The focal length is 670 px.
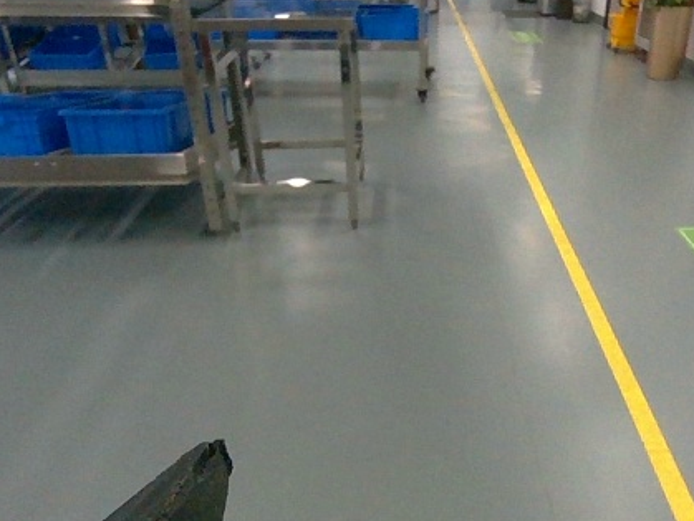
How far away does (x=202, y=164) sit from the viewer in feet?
8.364

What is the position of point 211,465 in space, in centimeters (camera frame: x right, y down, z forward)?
(-1.9, 2.9, 9.4)

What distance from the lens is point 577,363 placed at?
177.4 cm

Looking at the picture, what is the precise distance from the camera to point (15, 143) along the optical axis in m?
2.495

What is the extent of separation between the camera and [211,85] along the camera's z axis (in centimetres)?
246.7

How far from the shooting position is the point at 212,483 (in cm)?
9.5

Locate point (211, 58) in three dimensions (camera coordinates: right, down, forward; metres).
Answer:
(-0.458, -0.693, 2.429)

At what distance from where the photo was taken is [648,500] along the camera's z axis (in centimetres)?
131.8

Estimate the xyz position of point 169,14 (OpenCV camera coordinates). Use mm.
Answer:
(-561, -793, 2300)

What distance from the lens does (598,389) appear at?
1667 mm

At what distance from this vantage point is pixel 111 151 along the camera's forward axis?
244.8 centimetres

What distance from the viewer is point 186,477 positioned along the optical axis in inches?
3.49
